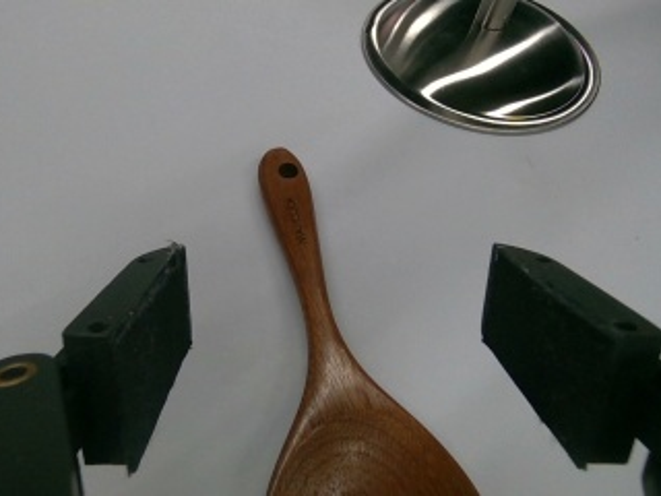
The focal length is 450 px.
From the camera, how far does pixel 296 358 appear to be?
0.177m

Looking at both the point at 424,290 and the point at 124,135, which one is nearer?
the point at 424,290

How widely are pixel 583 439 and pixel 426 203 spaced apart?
159 millimetres

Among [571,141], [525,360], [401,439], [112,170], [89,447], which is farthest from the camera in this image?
[571,141]

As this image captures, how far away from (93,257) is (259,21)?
0.189m

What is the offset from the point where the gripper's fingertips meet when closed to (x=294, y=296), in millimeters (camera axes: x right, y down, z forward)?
(-15, 13, 76)

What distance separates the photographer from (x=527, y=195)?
0.235 metres

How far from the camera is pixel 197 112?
0.239 meters

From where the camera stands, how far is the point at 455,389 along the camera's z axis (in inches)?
7.04

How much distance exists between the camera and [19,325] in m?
0.169

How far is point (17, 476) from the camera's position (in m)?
0.045

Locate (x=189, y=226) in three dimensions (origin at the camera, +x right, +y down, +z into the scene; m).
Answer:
(-0.065, -0.010, 0.202)

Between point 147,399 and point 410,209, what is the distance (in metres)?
0.168

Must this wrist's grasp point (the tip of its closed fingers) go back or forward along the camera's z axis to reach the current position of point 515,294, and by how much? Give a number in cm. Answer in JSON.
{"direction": "back", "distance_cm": 2.2}

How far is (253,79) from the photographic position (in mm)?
257

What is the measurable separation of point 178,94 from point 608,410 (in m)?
0.243

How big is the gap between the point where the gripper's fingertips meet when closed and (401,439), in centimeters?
7.8

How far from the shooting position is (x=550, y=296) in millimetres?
82

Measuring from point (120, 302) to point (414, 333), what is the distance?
0.138 metres

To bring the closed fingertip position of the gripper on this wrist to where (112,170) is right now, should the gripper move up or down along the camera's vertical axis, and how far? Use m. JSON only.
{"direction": "up", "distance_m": 0.046}

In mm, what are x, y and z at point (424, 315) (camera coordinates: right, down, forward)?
(39, 28, 194)

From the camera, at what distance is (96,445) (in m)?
0.067

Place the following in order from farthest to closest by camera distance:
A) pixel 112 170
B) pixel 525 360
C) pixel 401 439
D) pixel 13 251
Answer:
1. pixel 112 170
2. pixel 13 251
3. pixel 401 439
4. pixel 525 360

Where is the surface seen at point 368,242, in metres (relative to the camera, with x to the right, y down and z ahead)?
(0.017, -0.002, 0.209)

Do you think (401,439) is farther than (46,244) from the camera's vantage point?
No

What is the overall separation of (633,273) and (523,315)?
0.163 meters

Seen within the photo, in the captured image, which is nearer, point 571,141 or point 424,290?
point 424,290
